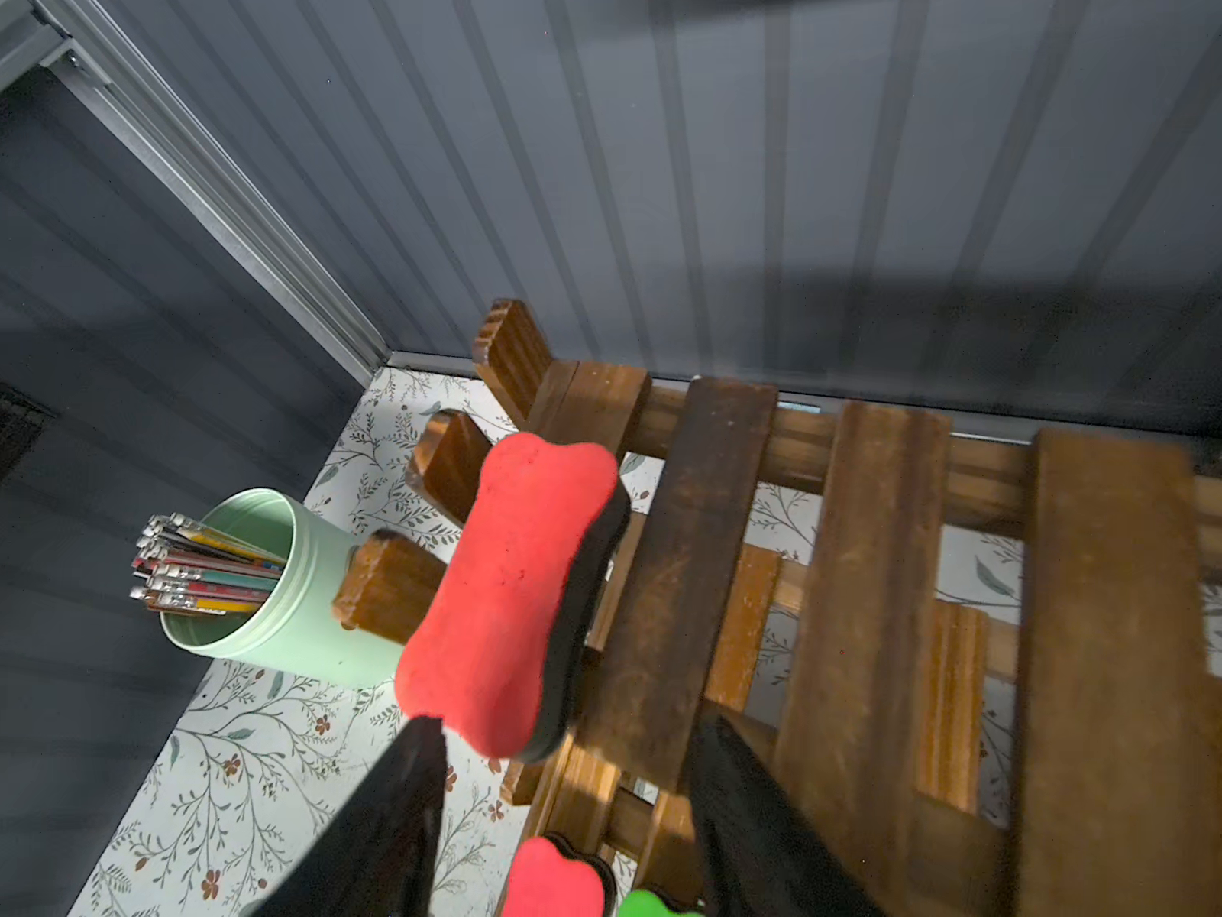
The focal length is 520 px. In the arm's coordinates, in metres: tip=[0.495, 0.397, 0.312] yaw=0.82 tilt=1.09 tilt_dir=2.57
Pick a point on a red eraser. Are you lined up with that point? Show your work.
Red eraser: pixel (556, 880)
Where the gripper would land if lowered straight down: (593, 751)
Offset right in the picture ≈ -0.049 m
Offset up in the picture ≈ -0.028 m
Picture right, in the arm's axes = (cos(yaw), sin(yaw)) = (cos(0.82), sin(0.82)) = (0.682, 0.731)
Picture up, in the arm's axes = (-sin(yaw), cos(yaw)) = (-0.731, 0.682)
Move = offset right * picture right + offset up * picture up = -0.049 * (0.682, 0.731) + (-0.028) * (-0.731, 0.682) = (-0.013, -0.055) m
New position = tip + move = (0.495, 0.397) + (-0.013, -0.055) = (0.482, 0.342) m
Distance to move = sqrt((-0.013)^2 + (-0.055)^2) = 0.057 m
Lined up (within 0.02 m)? 0.057 >= 0.02, so no
